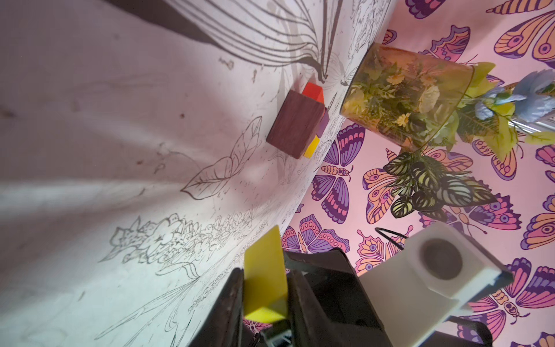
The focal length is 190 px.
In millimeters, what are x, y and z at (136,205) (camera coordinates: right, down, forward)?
(-51, 13, 75)

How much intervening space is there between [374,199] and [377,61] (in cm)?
43.2

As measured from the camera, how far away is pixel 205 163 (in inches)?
3.97

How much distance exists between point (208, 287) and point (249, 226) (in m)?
0.074

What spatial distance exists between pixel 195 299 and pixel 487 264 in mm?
221

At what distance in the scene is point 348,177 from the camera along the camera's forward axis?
0.685m

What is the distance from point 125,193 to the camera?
69mm

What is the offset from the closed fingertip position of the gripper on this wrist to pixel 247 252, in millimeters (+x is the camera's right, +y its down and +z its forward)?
(-11, -11, 6)

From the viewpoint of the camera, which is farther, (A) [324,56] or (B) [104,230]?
(A) [324,56]

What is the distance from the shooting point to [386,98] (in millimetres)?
363

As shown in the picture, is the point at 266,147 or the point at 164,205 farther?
the point at 266,147

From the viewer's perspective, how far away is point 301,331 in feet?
0.219

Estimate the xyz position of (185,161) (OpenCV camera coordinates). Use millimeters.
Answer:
(-37, -4, 87)

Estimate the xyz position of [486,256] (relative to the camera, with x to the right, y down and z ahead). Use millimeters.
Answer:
(124, 46, 111)

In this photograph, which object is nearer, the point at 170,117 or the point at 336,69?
the point at 170,117

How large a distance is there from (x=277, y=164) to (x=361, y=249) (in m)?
0.599

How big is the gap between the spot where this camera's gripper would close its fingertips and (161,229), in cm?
5.7

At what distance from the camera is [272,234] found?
99mm

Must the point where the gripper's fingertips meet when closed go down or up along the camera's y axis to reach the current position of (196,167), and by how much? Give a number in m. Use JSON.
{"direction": "up", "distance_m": 0.052}

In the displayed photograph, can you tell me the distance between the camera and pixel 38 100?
0.041 meters

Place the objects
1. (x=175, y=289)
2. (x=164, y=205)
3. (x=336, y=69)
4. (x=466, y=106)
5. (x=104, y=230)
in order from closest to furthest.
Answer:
(x=104, y=230) < (x=164, y=205) < (x=175, y=289) < (x=336, y=69) < (x=466, y=106)

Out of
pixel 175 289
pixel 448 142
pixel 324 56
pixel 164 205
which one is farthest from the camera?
pixel 448 142

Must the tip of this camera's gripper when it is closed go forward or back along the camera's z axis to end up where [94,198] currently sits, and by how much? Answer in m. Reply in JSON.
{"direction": "back", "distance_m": 0.035}

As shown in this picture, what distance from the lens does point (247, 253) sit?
0.101 m

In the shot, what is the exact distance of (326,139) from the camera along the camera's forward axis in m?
0.463

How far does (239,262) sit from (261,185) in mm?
149

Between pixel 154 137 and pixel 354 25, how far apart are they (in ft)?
0.809
